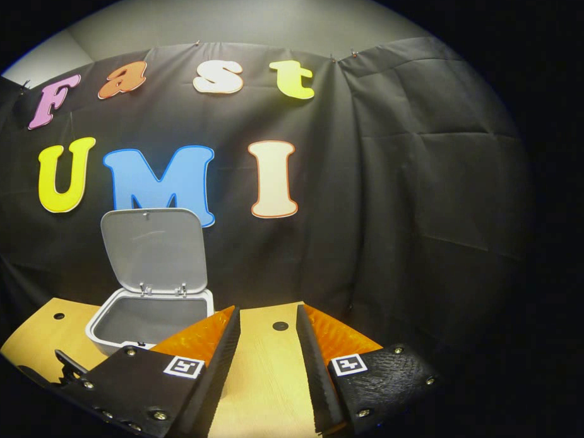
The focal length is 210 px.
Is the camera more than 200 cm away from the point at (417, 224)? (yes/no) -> No.
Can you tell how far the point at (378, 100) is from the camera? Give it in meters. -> Approximately 0.688 m.
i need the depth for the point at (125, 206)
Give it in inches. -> Around 18.1 in.
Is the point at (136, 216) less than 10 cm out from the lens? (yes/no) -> No.
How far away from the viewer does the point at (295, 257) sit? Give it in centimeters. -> Looks like 77.5 cm.
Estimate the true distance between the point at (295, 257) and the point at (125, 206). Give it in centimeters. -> Roughly 64.0 cm.
